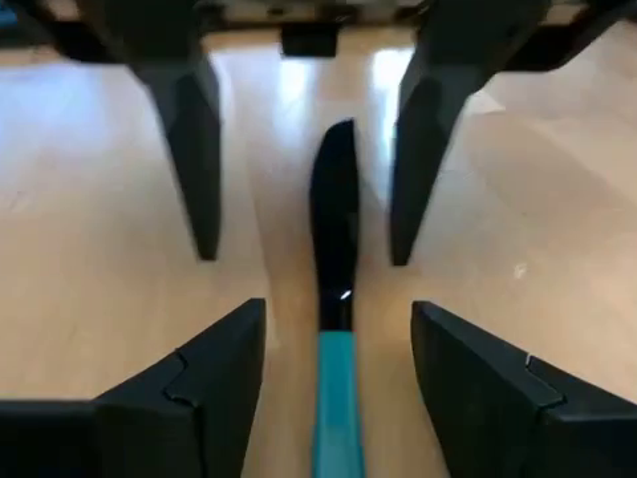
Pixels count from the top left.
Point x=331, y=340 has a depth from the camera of 4.2 inches.
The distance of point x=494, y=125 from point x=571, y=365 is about 5.2 inches.
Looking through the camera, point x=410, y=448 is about 3.5 inches away.
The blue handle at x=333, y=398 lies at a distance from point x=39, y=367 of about 2.9 inches.
